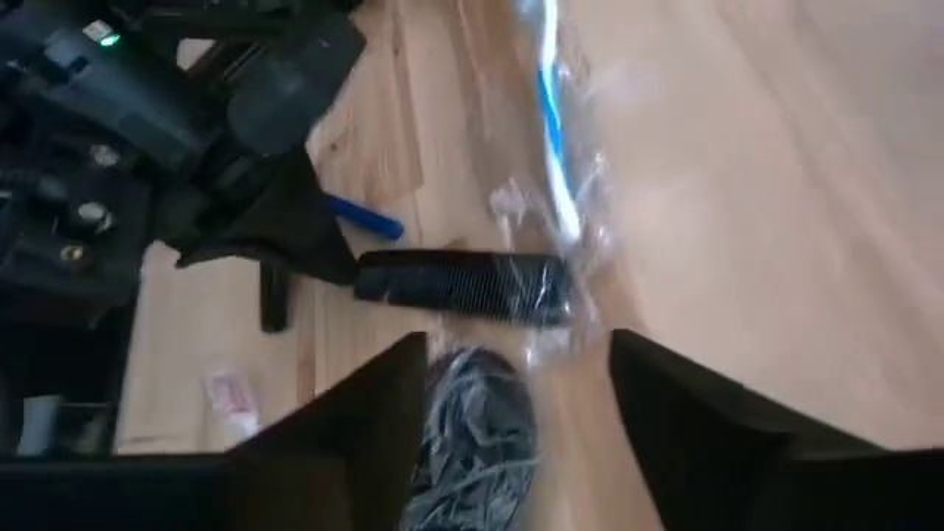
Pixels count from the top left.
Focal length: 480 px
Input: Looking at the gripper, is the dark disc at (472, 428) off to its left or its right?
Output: Left.
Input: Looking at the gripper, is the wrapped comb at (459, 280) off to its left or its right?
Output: Left.
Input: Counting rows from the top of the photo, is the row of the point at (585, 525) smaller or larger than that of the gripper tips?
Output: Larger.
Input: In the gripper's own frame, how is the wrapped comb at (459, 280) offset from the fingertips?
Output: Left: 21 mm, down: 27 mm, forward: 104 mm.
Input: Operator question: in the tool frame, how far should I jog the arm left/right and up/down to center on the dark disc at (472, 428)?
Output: Left: 14 mm, down: 58 mm.
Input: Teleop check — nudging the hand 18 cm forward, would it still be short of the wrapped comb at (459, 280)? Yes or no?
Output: No.
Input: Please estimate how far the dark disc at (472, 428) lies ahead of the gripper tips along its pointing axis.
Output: 42 mm.
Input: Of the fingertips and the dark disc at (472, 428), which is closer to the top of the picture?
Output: The fingertips.
